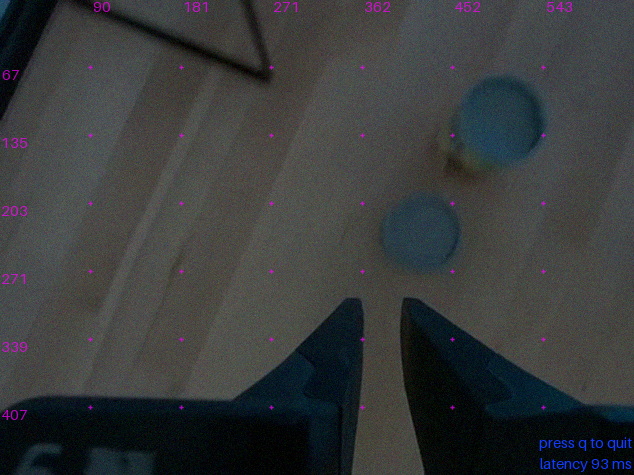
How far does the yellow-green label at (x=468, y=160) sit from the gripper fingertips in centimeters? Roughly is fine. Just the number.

25

